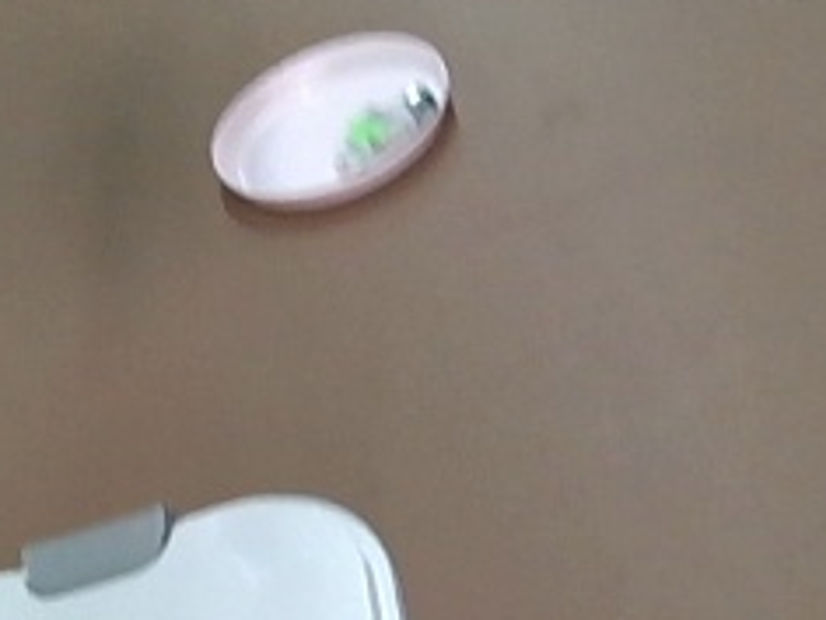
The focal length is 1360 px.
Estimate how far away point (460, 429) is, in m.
0.769
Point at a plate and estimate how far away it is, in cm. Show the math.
Position in the image: (341, 117)
Opposite edges: (216, 161), (445, 84)
Apparent size = √((445 − 216)² + (161 − 84)²) = 242 px
Physical size ≈ 17.9 cm
Distance = focal length × physical size / apparent size = 1360 × 17.9 / 242 = 100.6 cm
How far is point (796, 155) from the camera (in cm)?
83.4
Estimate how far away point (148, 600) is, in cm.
72.6
